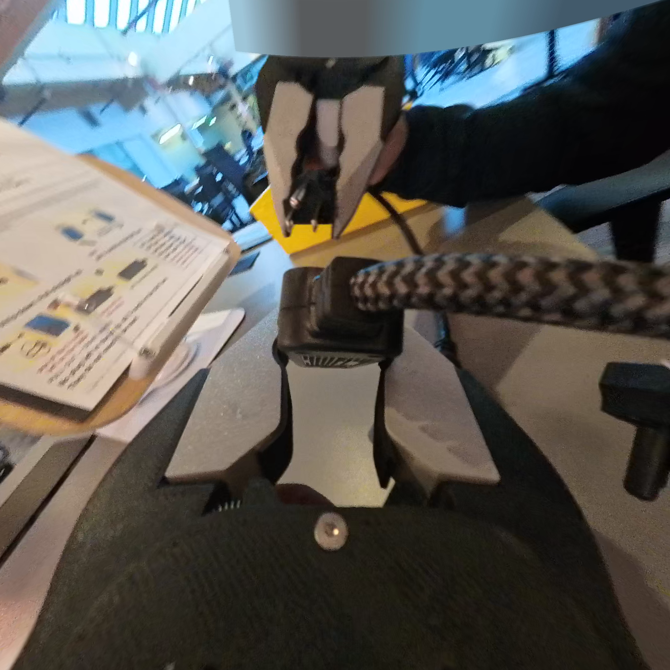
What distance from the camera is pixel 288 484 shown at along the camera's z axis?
0.659 feet

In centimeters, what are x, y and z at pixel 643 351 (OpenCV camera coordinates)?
(17.9, 0.9, 16.3)

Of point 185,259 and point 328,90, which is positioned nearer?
point 328,90

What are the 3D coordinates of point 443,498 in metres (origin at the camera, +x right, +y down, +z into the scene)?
(0.024, 0.036, 0.062)

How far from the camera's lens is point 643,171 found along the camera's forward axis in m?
0.351

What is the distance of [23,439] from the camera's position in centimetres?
227.8

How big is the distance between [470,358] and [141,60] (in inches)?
298.05

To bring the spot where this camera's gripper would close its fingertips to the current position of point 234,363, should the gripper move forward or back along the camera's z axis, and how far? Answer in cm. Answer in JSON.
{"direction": "back", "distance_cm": 5.8}

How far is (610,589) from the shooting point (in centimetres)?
4.6

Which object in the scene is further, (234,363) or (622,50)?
(622,50)

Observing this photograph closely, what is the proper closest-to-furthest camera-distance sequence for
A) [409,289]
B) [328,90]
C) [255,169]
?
[409,289] < [328,90] < [255,169]

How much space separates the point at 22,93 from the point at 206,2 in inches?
123.60

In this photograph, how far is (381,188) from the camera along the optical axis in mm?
312

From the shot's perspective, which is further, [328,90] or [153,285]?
[153,285]

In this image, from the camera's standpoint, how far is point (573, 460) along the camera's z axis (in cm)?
14.3

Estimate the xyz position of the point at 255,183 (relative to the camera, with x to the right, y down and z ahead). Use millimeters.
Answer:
(-560, -1073, 1993)

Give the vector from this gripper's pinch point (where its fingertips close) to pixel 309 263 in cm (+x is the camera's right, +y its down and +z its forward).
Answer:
(-4.3, -10.5, 31.5)

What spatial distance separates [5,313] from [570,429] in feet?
1.323

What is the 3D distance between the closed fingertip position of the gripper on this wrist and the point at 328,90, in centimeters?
15.4

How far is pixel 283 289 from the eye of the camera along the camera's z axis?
84 millimetres

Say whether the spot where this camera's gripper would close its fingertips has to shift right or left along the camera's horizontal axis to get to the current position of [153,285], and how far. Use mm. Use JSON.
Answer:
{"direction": "left", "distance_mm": 200}

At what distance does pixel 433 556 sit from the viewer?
4.7 centimetres

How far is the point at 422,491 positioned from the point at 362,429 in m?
0.147

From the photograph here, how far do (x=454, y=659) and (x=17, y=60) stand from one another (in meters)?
6.855

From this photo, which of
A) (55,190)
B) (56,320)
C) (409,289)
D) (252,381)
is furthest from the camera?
(55,190)

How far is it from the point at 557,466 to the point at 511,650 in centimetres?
14.2

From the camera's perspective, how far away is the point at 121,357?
0.248 meters
